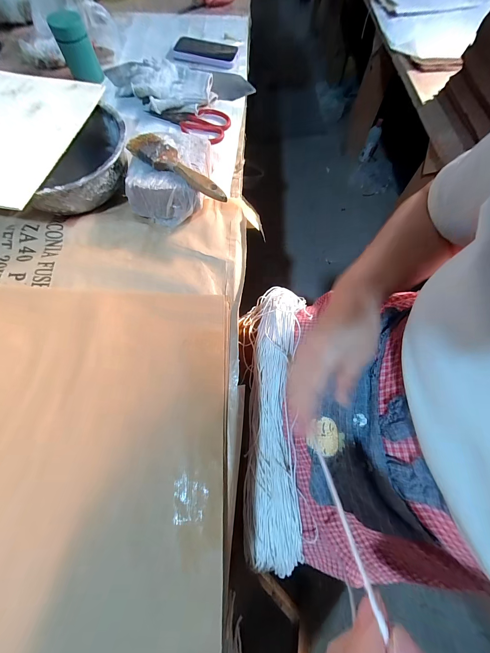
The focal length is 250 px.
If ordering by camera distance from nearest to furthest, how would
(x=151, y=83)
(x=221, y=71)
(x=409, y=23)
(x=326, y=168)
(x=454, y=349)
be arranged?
(x=454, y=349), (x=151, y=83), (x=221, y=71), (x=409, y=23), (x=326, y=168)

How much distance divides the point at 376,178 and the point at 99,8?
1205 millimetres

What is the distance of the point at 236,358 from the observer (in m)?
0.333

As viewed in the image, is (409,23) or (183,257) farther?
(409,23)

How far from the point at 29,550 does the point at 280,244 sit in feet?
4.128

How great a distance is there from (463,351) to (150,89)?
0.709 m

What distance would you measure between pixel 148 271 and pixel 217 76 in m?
0.567

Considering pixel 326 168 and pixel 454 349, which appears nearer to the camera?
pixel 454 349

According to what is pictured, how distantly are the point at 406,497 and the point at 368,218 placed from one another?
1438 millimetres

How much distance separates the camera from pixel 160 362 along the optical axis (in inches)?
12.67

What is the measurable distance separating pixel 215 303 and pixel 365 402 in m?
0.223

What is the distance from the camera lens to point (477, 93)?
67.9 cm

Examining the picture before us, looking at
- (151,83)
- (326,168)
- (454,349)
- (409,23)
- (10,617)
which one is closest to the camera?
(454,349)

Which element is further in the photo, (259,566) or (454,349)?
(259,566)

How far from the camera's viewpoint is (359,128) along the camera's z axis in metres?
1.181

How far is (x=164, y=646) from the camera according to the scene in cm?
22.8

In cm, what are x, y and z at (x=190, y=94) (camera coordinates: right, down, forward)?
(-11.2, -47.8, 51.7)

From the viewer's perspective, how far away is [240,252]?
0.399 m

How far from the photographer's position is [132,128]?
0.517m

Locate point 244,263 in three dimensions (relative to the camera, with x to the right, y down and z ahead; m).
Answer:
(0.000, -0.099, 0.394)

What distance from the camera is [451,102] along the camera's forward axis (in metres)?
0.700

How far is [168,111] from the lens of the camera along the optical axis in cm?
52.5

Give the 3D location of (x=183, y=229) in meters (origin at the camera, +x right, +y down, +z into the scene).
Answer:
(-0.102, -0.161, 0.416)
